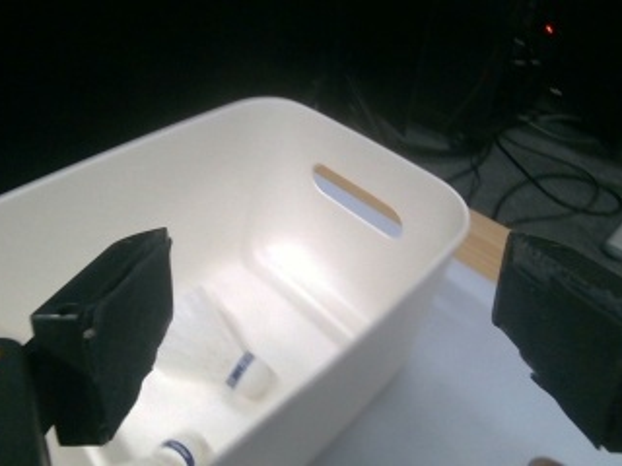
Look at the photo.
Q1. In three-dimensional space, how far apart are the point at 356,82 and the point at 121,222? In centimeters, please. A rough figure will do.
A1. 130 centimeters

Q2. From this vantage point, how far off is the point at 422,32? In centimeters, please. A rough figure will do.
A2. 123 centimeters

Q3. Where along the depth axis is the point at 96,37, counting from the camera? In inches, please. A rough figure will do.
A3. 34 inches

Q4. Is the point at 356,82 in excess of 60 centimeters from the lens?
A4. yes

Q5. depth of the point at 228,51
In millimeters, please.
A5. 1174 millimeters

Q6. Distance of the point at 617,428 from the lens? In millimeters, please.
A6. 69 millimeters

